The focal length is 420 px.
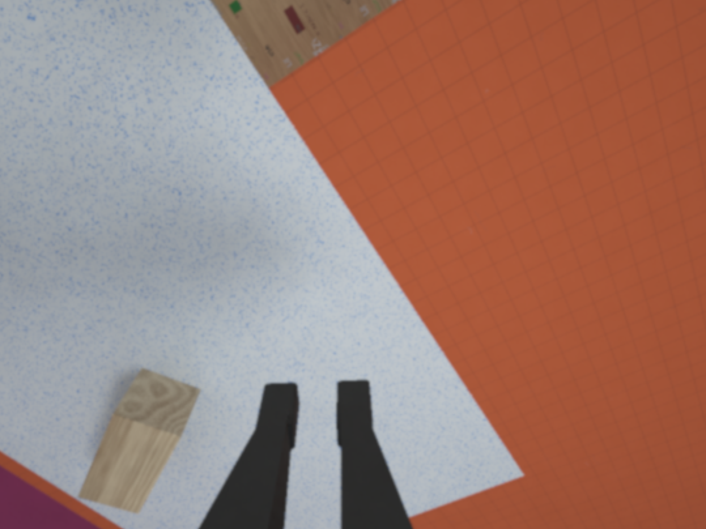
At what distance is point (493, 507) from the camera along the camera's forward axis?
0.409 m

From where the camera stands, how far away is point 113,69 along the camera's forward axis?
0.218m

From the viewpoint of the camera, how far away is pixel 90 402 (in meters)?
0.333

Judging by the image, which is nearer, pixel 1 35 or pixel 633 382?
pixel 1 35

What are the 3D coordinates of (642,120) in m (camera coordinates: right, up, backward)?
(0.163, 0.081, -0.232)

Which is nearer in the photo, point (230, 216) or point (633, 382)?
point (230, 216)

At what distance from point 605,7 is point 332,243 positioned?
19.1 centimetres

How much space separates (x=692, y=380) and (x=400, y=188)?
0.290 m

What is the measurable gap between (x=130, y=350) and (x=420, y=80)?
0.271 meters

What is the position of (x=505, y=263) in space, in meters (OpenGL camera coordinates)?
(0.102, 0.001, -0.276)

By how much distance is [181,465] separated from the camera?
37.2cm

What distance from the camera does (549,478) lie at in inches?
15.27

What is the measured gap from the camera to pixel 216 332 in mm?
301

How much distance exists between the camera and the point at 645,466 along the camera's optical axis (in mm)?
381

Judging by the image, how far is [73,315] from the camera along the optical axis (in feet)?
0.960

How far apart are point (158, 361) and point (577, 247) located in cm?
30.6
